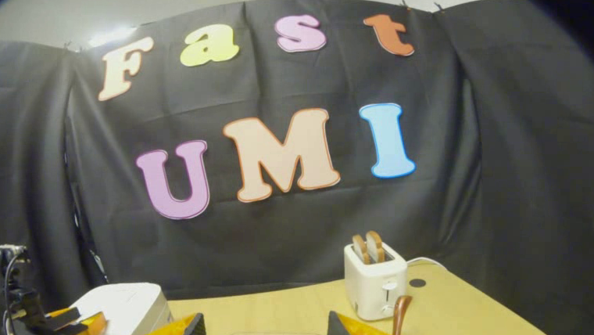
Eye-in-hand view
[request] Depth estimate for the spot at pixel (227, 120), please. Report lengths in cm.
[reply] 82 centimeters
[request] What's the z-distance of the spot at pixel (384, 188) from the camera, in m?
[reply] 0.84 meters
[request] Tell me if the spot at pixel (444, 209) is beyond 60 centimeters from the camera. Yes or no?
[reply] Yes
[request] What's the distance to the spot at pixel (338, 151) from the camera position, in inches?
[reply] 33 inches
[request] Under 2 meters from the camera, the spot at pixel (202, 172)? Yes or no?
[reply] Yes
